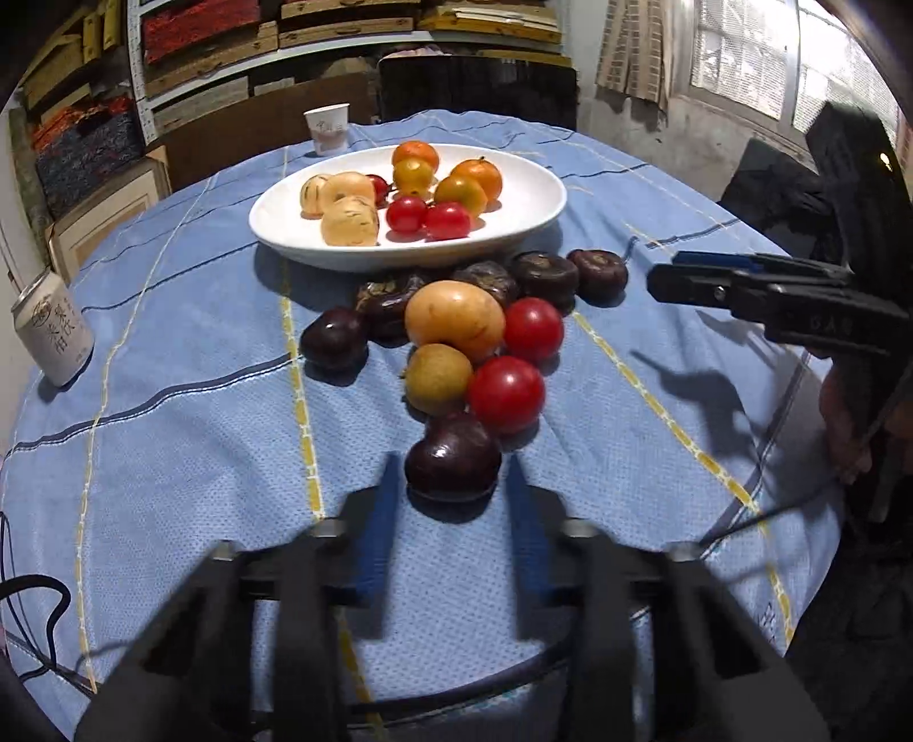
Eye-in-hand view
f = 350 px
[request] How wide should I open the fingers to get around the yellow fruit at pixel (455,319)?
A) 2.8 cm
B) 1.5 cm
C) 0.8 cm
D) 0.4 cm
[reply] A
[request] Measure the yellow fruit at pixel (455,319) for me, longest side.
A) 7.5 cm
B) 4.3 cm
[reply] B
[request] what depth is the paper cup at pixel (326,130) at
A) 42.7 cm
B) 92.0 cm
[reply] A
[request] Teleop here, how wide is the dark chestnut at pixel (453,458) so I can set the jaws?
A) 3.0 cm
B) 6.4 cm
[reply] A
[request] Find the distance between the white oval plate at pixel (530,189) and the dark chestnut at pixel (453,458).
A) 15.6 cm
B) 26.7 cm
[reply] B
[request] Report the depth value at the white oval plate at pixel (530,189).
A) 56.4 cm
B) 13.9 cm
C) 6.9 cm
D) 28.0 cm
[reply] D
